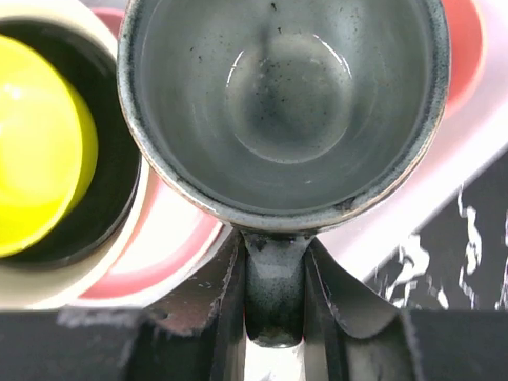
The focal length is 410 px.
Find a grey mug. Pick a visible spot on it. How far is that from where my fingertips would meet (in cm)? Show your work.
Where the fingertips would meet: pixel (275, 238), depth ≈ 14.9 cm
Grey mug: pixel (284, 51), depth ≈ 13.5 cm
Forward = object depth - fingertip depth = 13.5 - 14.9 = -1.4 cm
Right of the fingertips ≈ 0.3 cm
Down from the fingertips ≈ -6.3 cm
Straight-line distance = √(forward² + right² + down²) = √((-1.4)² + 0.3² + (-6.3)²) = 6.5 cm
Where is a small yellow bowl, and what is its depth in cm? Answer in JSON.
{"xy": [18, 133], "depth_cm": 24.0}
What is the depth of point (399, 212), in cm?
22.1
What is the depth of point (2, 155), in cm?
24.1
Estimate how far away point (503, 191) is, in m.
0.350
